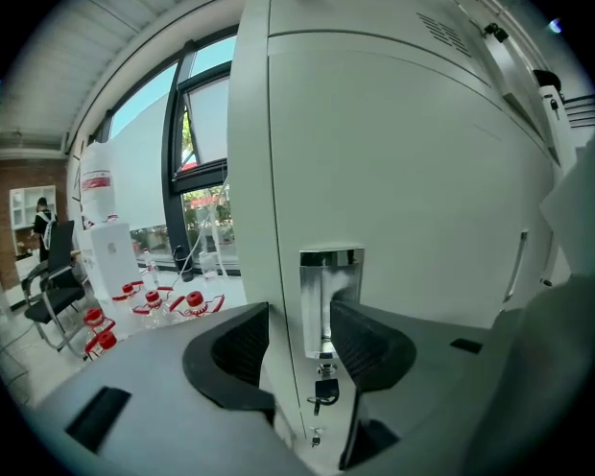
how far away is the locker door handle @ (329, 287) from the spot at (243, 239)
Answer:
Between the spot at (243, 239) and the locker door handle @ (329, 287), the distance is 7.1 centimetres.
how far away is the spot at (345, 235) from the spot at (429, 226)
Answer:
Between the spot at (429, 226) and the spot at (345, 235), the distance is 7.0 centimetres.
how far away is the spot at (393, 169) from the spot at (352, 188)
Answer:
Between the spot at (352, 188) and the spot at (393, 169), the distance is 3.3 centimetres.
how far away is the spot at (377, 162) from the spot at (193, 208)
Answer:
Between the spot at (193, 208) and the spot at (377, 162), the distance is 126.4 centimetres.
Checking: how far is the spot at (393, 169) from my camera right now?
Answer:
The depth of the spot at (393, 169) is 8.3 centimetres.
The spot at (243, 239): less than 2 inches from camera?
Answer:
no
